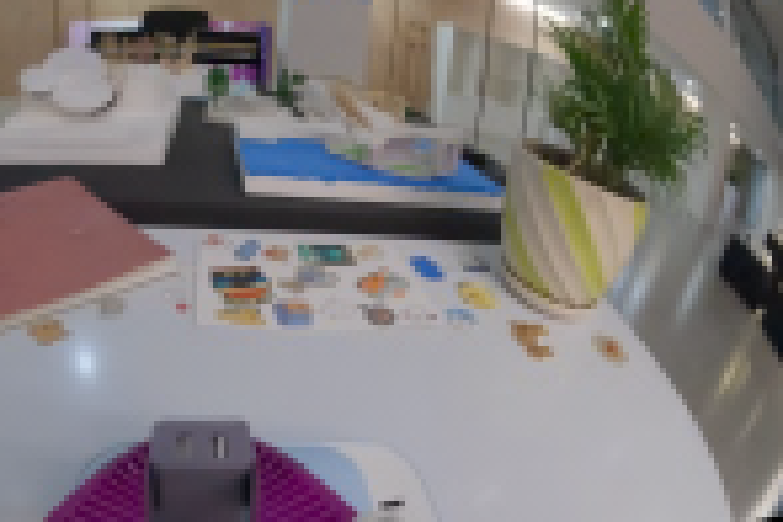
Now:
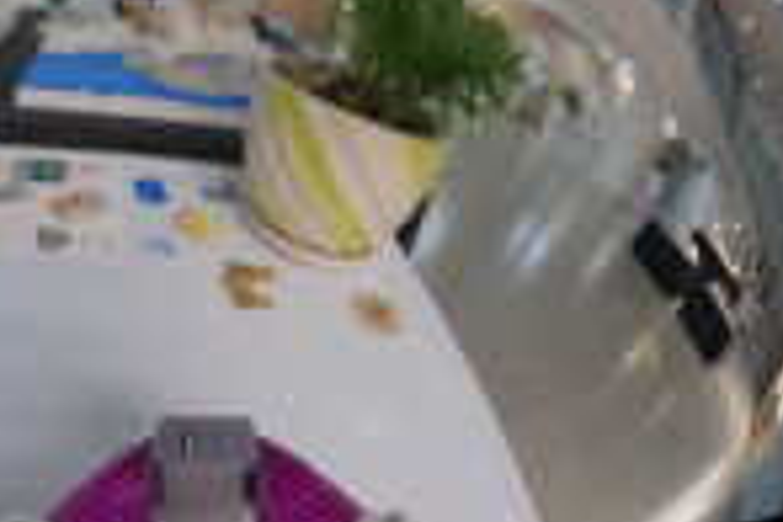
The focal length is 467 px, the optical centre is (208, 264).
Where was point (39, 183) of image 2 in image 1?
[334, 266]
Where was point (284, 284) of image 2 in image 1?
[553, 336]
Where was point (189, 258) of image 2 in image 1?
[485, 322]
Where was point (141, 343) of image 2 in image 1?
[492, 394]
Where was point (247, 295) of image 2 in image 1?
[535, 347]
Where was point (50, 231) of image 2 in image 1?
[376, 309]
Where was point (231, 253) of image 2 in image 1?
[510, 315]
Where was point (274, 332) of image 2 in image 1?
[564, 373]
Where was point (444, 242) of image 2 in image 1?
hidden
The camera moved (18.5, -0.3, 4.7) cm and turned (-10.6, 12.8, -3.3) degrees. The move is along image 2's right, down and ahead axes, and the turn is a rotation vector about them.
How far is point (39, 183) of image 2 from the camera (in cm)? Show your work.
Same point in image 1: (334, 266)
Lens distortion: too large to triangulate
Depth: about 42.2 cm
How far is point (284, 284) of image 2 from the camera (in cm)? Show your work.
Same point in image 1: (553, 336)
Lens distortion: too large to triangulate
Depth: about 38.8 cm
